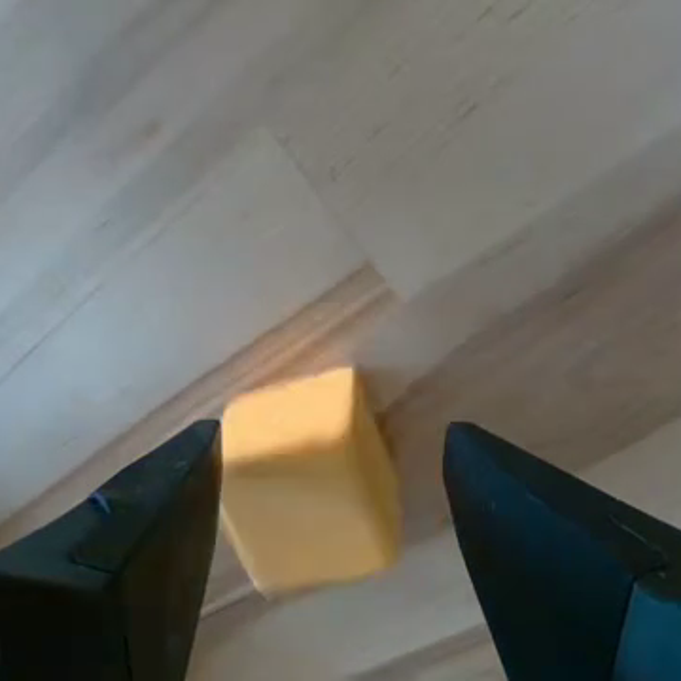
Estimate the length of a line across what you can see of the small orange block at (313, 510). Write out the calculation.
Real size ≈ 4.1 cm
Edges: (278, 382), (333, 583)
Size in the image = √((333 - 278)² + (583 - 382)²) = 208 px
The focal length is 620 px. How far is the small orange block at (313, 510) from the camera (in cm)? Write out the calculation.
Depth = focal length × real size / size in the image = 620 × 4.1 / 208 = 12.2 cm
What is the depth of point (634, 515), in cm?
7.2
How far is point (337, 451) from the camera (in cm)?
10.9
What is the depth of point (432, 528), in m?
0.141
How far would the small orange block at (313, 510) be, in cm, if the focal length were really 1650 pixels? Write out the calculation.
Depth = focal length × real size / size in the image = 1650 × 4.1 / 208 = 32.5 cm
